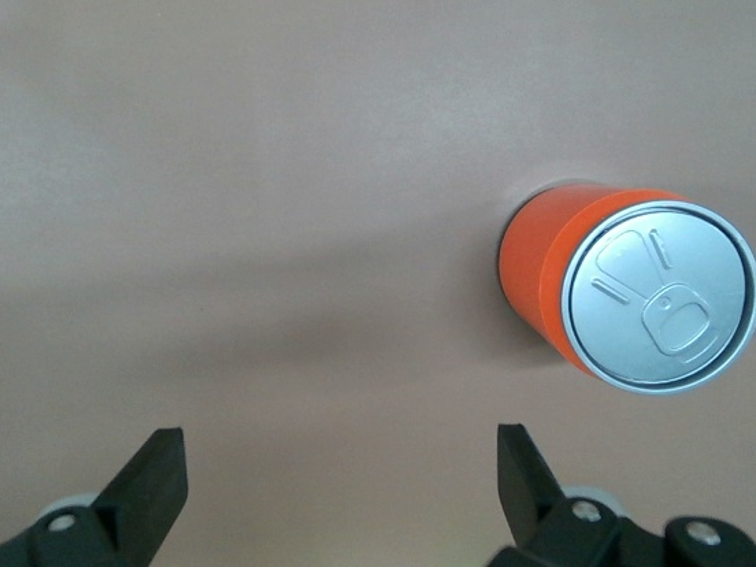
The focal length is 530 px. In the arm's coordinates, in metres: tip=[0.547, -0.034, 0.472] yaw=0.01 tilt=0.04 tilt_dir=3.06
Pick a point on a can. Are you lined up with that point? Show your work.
Can: at (634, 280)
Spot straight below the gripper: (380, 245)
Offset right in the image: about 0.216 m
Offset up in the image: about -0.006 m
Image right, in the arm's axes = (cos(yaw), sin(yaw)) = (cos(0.01), sin(0.01)) = (1.000, 0.010)
Image up, in the arm's axes = (-sin(yaw), cos(yaw)) = (-0.010, 1.000)
Move = offset right * image right + offset up * image up = 0.216 * (1.000, 0.010) + (-0.006) * (-0.010, 1.000) = (0.216, -0.004) m
New position = tip + move = (0.547, -0.034) + (0.216, -0.004) = (0.763, -0.038) m
Distance to move = sqrt(0.216^2 + (-0.004)^2) = 0.216 m
Lined up (within 0.02 m)? 0.216 >= 0.02, so no
